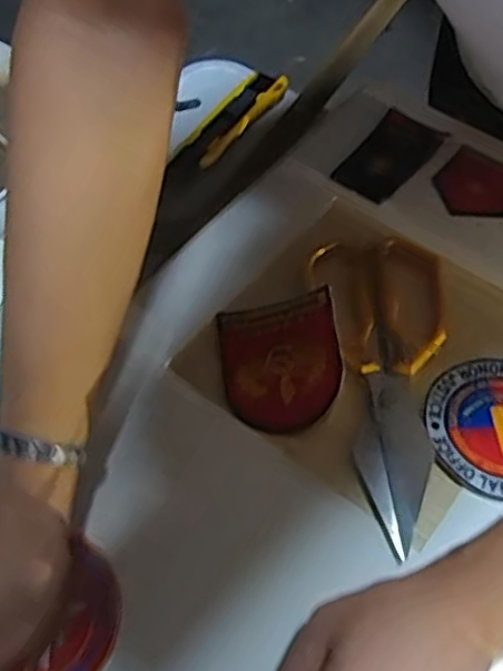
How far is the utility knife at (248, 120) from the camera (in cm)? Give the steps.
Edges: (199, 164), (289, 80)
Physical size across the view ≈ 10.4 cm
Size in the image = √((289 - 199)² + (164 - 80)²) = 123 px
Focal length ≈ 730 px
Distance from the camera = focal length · physical size / size in the image = 730 · 10.4 / 123 = 61.7 cm
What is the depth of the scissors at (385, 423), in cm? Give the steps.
Edges: (323, 243), (408, 558)
Physical size across the view ≈ 21.1 cm
Size in the image = √((408 - 323)² + (558 - 243)²) = 326 px
Distance from the camera = focal length · physical size / size in the image = 730 · 21.1 / 326 = 47.2 cm
